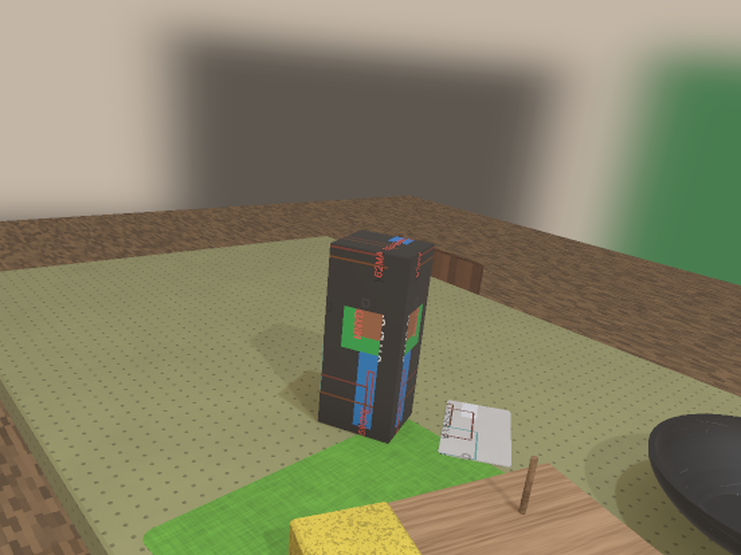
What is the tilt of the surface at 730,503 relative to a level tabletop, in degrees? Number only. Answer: 0
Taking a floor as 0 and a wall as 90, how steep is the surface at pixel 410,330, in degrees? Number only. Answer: 90
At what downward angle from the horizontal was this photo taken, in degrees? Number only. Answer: 17
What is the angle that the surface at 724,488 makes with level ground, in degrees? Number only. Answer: 28
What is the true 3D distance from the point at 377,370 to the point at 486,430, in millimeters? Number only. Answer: 112
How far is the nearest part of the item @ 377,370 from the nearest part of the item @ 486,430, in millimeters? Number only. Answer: 27
